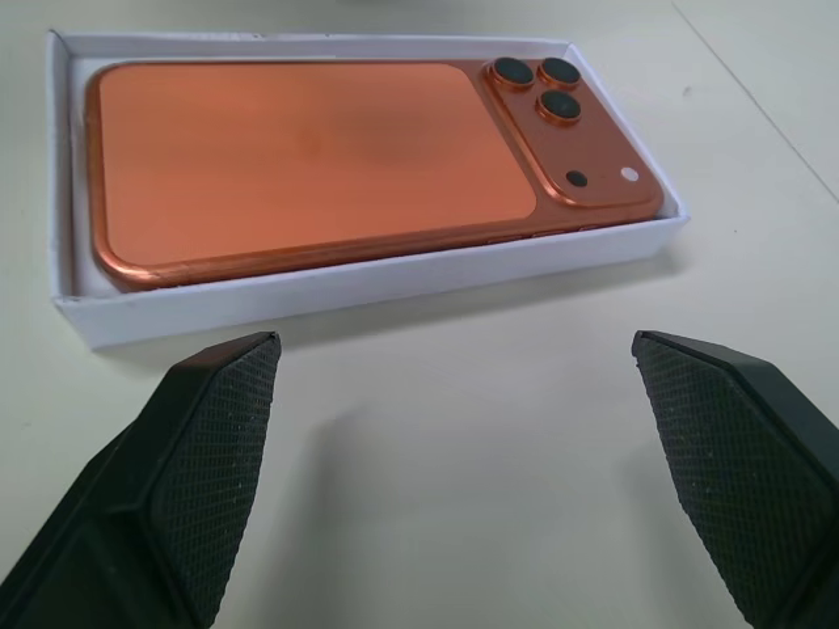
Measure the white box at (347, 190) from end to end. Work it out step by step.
Real size ≈ 18.1 cm
Edge pixels: (49, 190), (673, 190)
Apparent size = 673 − 49 = 624 px
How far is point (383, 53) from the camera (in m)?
0.191
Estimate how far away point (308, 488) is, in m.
0.114
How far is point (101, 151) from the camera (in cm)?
12.7
